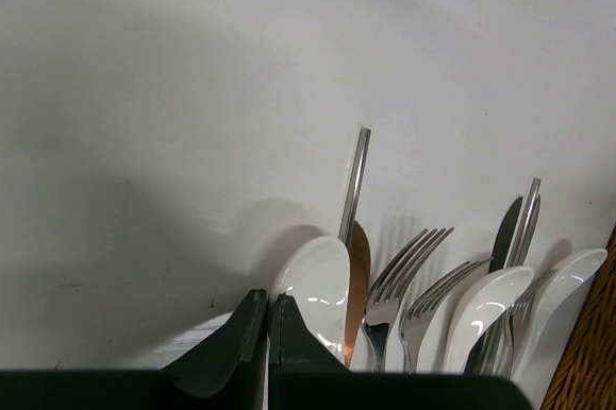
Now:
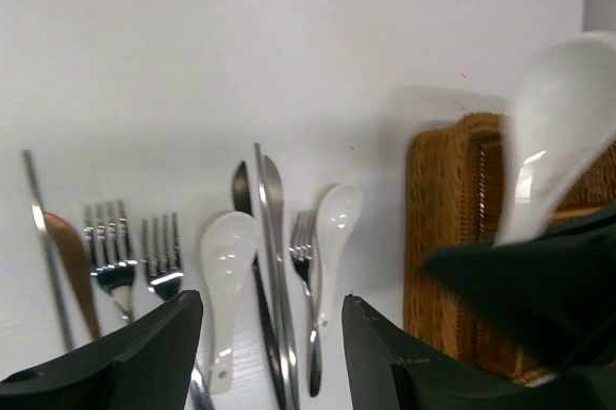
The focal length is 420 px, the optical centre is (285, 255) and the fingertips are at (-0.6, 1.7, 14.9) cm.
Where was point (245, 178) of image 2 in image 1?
[515, 218]
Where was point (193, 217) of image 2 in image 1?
[461, 252]
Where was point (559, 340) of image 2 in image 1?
out of view
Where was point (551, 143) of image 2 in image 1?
out of view
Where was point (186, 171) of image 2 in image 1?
[478, 196]
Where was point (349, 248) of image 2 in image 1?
[554, 314]
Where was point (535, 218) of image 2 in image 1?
out of view
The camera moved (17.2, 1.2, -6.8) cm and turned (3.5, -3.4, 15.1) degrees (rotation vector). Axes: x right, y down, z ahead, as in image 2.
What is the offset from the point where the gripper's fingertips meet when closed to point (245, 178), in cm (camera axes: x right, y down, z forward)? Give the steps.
In image 1: (515, 218)
Lens distortion: small
With the camera's turn undone = (515, 218) rotated by (-3.5, 3.4, -15.1) degrees = (531, 179)
Disparity in x = 531 - 245 = 286 px
Pixels from centre = 531 - 285 = 246 px
Depth = (focal length × move right - pixels from centre × move ahead) / disparity = (420 × 17.2 - 246 × (-6.8)) / 286 = (7224 - (-1672.8)) / 286 = 8896.8 / 286 = 31.1 cm
Right of the camera = (x - centre x) × depth / focal length = (245 - 285) × 31.1 / 420 = -3.0 cm
Down from the camera = (y - centre y) × depth / focal length = (178 - 255) × 31.1 / 420 = -5.7 cm
Offset = (right, down, depth) - fingertips = (-3.0, -5.7, 31.1) - (-0.6, 1.7, 14.9) = (-2.4, -7.4, 16.2) cm
Between the fingers? no
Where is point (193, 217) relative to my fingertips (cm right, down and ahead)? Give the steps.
In image 1: (461, 252)
Lens distortion: small
With the camera's turn undone = (461, 252) rotated by (-3.5, 3.4, -15.1) degrees = (487, 227)
Disparity in x = 487 - 193 = 294 px
Pixels from centre = 487 - 285 = 202 px
Depth = (focal length × move right - pixels from centre × move ahead) / disparity = (420 × 17.2 - 202 × (-6.8)) / 294 = (7224 - (-1373.6)) / 294 = 8597.6 / 294 = 29.2 cm
Right of the camera = (x - centre x) × depth / focal length = (193 - 285) × 29.2 / 420 = -6.4 cm
Down from the camera = (y - centre y) × depth / focal length = (217 - 255) × 29.2 / 420 = -2.6 cm
Offset = (right, down, depth) - fingertips = (-6.4, -2.6, 29.2) - (-0.6, 1.7, 14.9) = (-5.8, -4.3, 14.3) cm
Between the fingers? no
